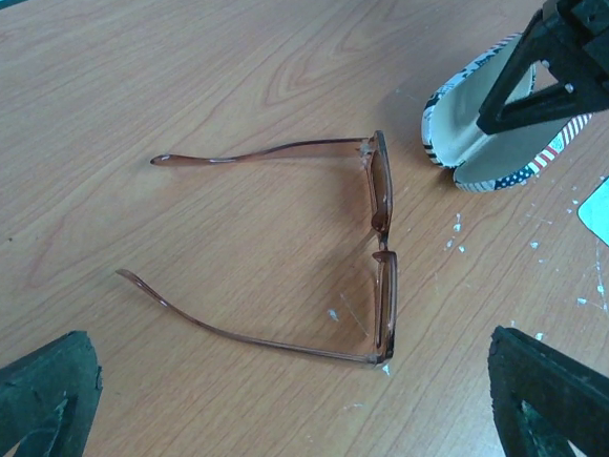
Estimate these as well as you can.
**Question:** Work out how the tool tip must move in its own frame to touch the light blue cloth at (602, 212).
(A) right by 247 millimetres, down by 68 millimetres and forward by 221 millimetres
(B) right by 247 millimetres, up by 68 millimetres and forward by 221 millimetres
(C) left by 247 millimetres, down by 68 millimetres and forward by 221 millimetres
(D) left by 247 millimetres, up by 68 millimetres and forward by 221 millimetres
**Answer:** A

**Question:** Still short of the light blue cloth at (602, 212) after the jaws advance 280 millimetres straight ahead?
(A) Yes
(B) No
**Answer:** B

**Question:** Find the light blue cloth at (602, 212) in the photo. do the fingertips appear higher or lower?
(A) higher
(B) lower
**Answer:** B

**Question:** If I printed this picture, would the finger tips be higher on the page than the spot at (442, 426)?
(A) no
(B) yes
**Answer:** B

